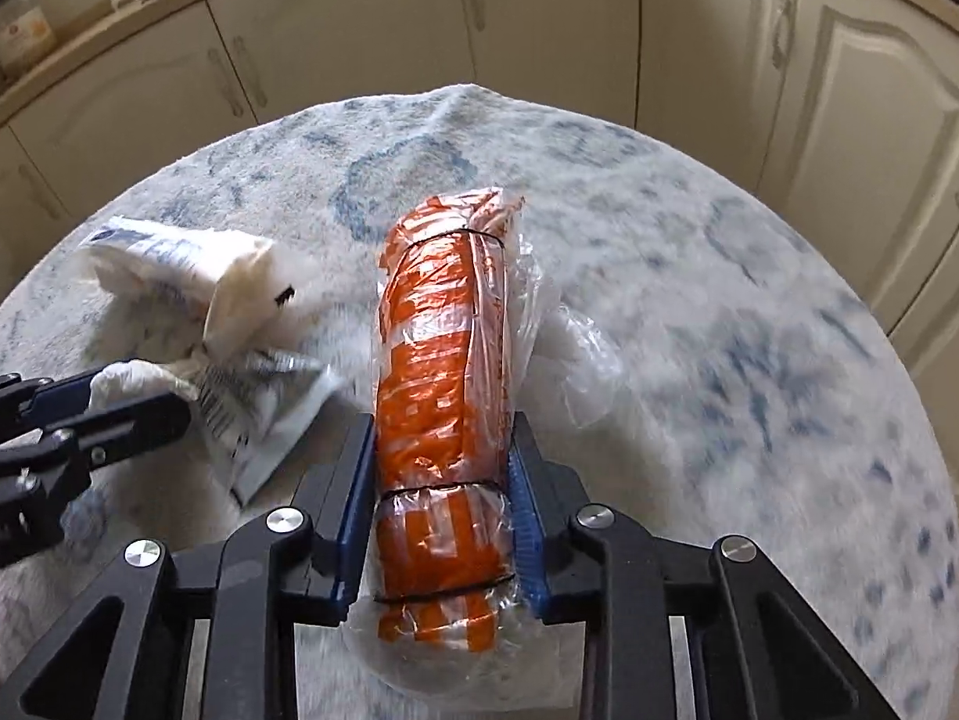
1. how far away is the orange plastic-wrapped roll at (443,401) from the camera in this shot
I'd say 10.4 centimetres.
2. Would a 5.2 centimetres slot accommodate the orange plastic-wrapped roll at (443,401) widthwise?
Yes.
